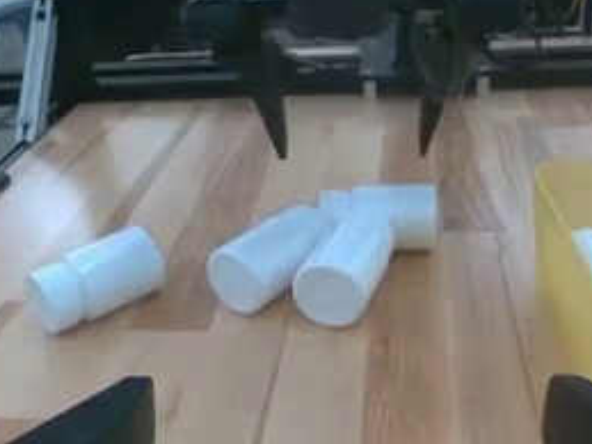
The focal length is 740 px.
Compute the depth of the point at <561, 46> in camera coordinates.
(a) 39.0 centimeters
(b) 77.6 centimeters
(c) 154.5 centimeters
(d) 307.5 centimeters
(b)

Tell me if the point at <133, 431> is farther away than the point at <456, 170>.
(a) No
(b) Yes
(a)

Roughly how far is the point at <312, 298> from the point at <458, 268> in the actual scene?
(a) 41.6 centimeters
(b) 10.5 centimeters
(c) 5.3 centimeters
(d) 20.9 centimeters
(b)

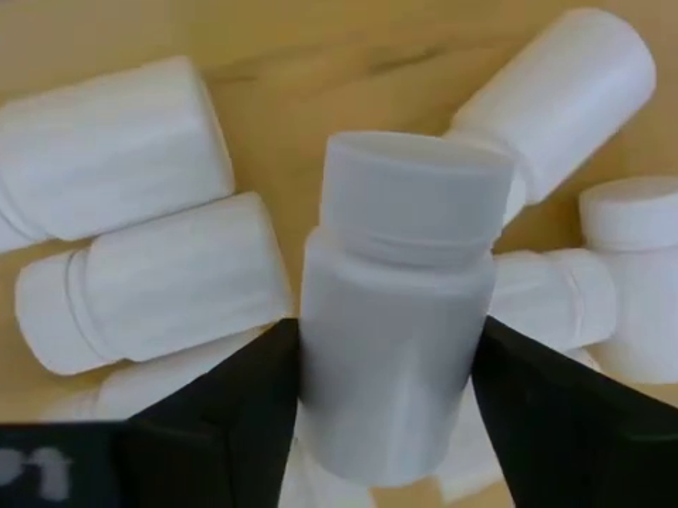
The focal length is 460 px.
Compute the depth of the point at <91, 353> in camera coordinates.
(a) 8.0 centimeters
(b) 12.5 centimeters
(b)

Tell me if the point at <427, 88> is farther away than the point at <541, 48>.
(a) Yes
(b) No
(a)

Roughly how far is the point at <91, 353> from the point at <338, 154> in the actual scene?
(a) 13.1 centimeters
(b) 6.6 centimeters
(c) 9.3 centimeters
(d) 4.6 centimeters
(c)

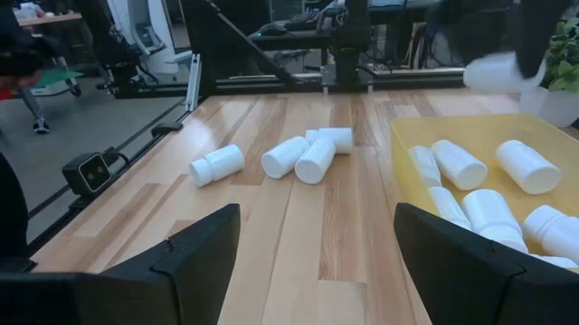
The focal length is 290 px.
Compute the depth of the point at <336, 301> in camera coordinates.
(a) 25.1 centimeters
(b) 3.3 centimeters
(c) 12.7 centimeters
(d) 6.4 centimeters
(a)

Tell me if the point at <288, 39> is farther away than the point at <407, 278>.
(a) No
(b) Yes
(b)

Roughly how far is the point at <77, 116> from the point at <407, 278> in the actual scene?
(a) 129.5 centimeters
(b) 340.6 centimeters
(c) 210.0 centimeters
(b)

